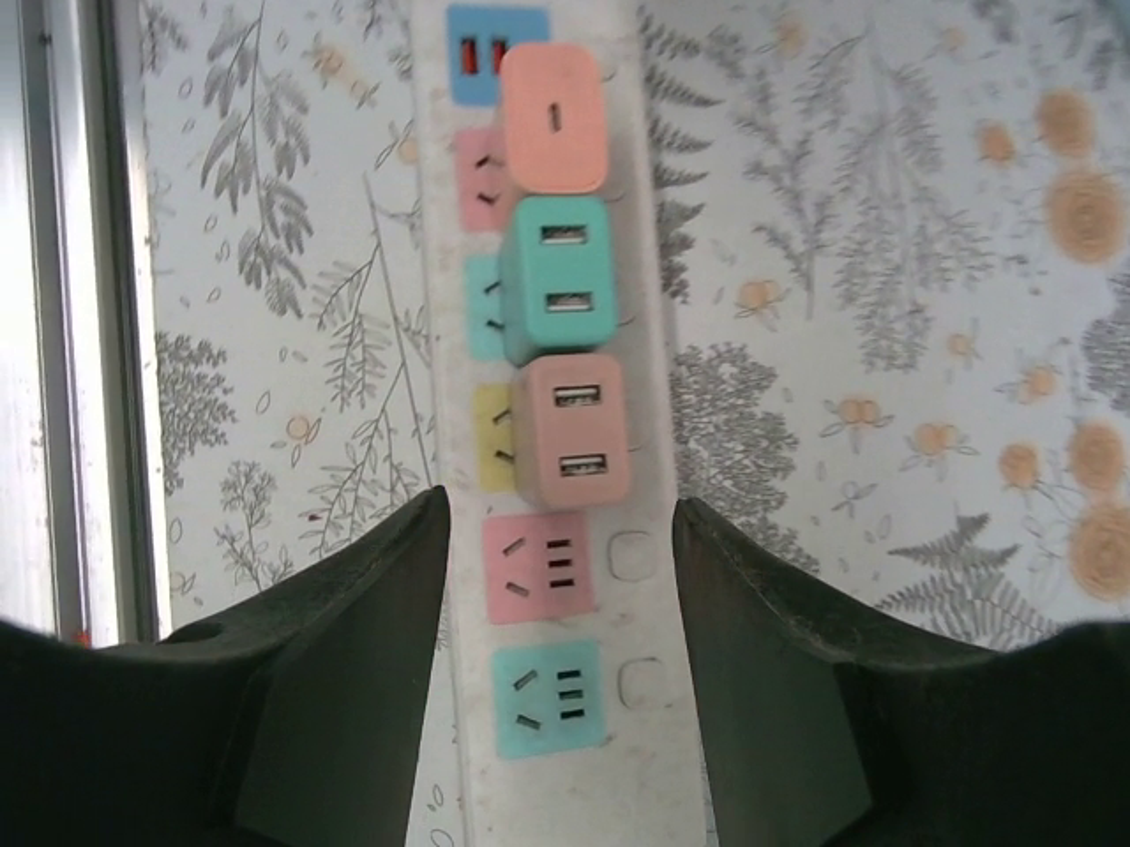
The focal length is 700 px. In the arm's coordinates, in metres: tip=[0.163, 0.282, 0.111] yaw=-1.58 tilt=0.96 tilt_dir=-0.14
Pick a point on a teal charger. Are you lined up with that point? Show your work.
Teal charger: at (558, 269)
Where the gripper would land if lowered vertically: (540, 504)
Error right in the image ≈ 0.004 m
Error up in the image ≈ 0.061 m
Image right, in the arm's axes = (cos(yaw), sin(yaw)) = (cos(-1.58), sin(-1.58)) = (-0.009, -1.000)
Image up, in the arm's axes = (-sin(yaw), cos(yaw)) = (1.000, -0.009)
Move = error right × image right + error up × image up = 0.004 × (-0.009, -1.000) + 0.061 × (1.000, -0.009) = (0.061, -0.005) m
Goal = tip + move = (0.163, 0.282) + (0.061, -0.005) = (0.224, 0.277) m
Length of the move = √(0.061² + (-0.005)²) = 0.061 m
Lined up (within 0.02 m)? 0.061 ≥ 0.02, so no
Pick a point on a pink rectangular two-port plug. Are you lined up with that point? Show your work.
Pink rectangular two-port plug: at (551, 124)
Where the gripper would land if lowered vertically: (540, 504)
Error right in the image ≈ 0.002 m
Error up in the image ≈ 0.102 m
Image right, in the arm's axes = (cos(yaw), sin(yaw)) = (cos(-1.58), sin(-1.58)) = (-0.009, -1.000)
Image up, in the arm's axes = (-sin(yaw), cos(yaw)) = (1.000, -0.009)
Move = error right × image right + error up × image up = 0.002 × (-0.009, -1.000) + 0.102 × (1.000, -0.009) = (0.102, -0.003) m
Goal = tip + move = (0.163, 0.282) + (0.102, -0.003) = (0.265, 0.279) m
Length of the move = √(0.102² + (-0.003)²) = 0.102 m
Lined up (within 0.02 m)? 0.102 ≥ 0.02, so no
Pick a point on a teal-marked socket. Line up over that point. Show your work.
Teal-marked socket: at (548, 683)
Where the gripper would land if lowered vertically: (540, 504)
Error right in the image ≈ 0.011 m
Error up in the image ≈ -0.059 m
Image right, in the arm's axes = (cos(yaw), sin(yaw)) = (cos(-1.58), sin(-1.58)) = (-0.009, -1.000)
Image up, in the arm's axes = (-sin(yaw), cos(yaw)) = (1.000, -0.009)
Move = error right × image right + error up × image up = 0.011 × (-0.009, -1.000) + (-0.059) × (1.000, -0.009) = (-0.059, -0.010) m
Goal = tip + move = (0.163, 0.282) + (-0.059, -0.010) = (0.104, 0.272) m
Length of the move = √((-0.059)² + (-0.010)²) = 0.060 m
Lined up before the move (within 0.02 m)? 0.060 ≥ 0.02, so no
